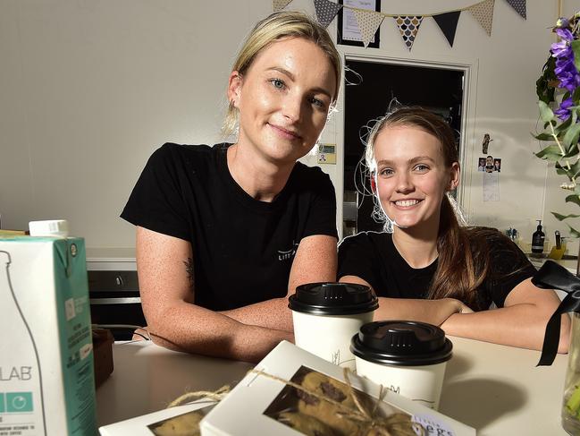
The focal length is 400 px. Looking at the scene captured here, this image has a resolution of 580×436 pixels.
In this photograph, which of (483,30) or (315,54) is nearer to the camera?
(315,54)

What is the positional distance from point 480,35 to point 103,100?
2.55 m

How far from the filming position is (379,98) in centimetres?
310

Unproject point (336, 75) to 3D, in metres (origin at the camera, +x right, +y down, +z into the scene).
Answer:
(0.12, -0.36, 1.04)

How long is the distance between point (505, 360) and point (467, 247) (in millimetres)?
567

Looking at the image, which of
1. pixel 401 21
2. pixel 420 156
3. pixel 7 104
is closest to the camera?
pixel 420 156

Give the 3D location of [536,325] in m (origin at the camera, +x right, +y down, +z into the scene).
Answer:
(0.53, 0.23, 0.87)

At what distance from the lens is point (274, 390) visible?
351mm

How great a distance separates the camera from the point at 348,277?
112 centimetres

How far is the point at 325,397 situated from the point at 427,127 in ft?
3.41

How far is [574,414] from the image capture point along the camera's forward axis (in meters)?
0.51

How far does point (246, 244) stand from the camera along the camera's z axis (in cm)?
108

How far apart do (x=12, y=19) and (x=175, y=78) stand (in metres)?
0.90

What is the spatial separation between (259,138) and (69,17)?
77.8 inches

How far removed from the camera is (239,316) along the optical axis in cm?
87

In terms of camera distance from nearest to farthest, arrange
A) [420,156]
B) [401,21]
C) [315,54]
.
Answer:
[315,54]
[420,156]
[401,21]

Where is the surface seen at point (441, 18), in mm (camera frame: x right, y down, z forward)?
(1029, -1350, 2741)

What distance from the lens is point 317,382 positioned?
14.8 inches

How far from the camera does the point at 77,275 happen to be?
1.30ft

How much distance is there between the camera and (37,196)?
92.3 inches

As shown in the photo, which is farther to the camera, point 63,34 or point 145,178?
point 63,34

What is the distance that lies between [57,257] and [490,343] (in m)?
0.83

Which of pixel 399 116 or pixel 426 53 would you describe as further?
pixel 426 53
